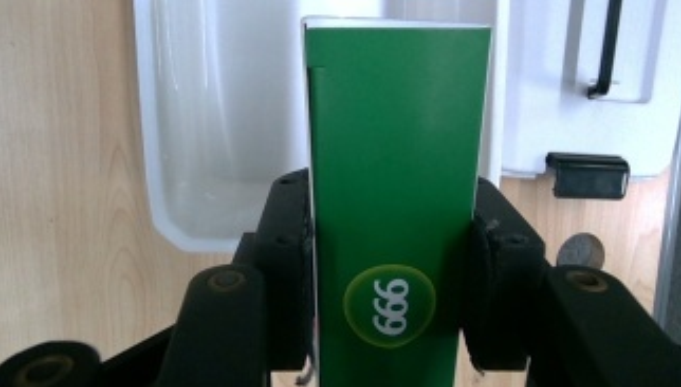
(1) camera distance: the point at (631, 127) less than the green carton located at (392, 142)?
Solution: No
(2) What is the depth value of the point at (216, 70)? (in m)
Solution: Estimated at 0.33 metres.
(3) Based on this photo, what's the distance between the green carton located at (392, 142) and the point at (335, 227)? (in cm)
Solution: I'd say 2 centimetres.
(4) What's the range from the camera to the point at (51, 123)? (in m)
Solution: Close to 0.32 metres.
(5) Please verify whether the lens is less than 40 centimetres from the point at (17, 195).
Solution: Yes
